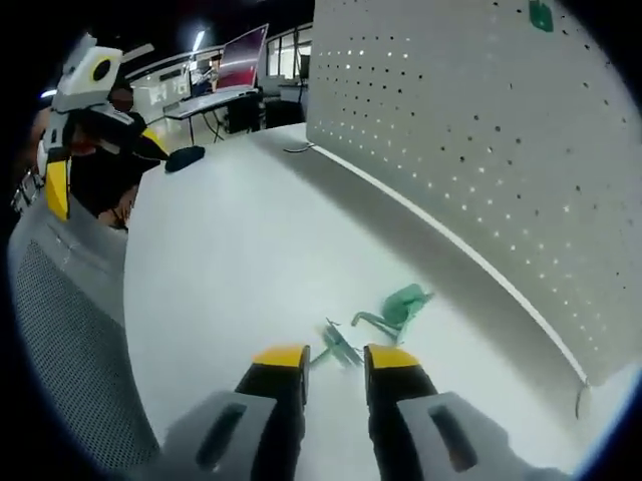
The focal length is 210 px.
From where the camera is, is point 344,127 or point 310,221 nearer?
point 310,221

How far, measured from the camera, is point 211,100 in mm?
452

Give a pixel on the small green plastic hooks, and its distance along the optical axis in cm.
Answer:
[390, 310], 17.2 cm

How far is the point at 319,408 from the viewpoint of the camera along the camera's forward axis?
11.4 centimetres

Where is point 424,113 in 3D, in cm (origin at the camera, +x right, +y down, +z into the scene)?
(10.5, -15.5, 19.6)

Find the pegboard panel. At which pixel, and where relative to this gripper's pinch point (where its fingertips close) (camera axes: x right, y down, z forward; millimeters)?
(482, 151), offset (141, -153, 37)

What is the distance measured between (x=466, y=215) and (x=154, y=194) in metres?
0.489

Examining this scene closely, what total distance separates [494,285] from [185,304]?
13.00 inches

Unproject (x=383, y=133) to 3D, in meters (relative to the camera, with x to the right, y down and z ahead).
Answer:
(0.068, -0.156, 0.259)

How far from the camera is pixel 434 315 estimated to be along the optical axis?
171 millimetres

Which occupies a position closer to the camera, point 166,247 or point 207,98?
point 166,247

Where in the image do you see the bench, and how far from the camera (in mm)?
(232, 241), 214 mm

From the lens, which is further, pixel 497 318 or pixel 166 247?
pixel 166 247

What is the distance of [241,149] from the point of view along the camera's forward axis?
40.1 cm

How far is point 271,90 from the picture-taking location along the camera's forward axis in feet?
8.309

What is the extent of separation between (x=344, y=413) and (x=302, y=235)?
17.6 centimetres

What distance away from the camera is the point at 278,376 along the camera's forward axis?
74 millimetres

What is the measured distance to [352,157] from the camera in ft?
1.083

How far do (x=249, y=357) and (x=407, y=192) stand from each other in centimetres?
26.7

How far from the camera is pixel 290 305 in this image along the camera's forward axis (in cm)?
17.0
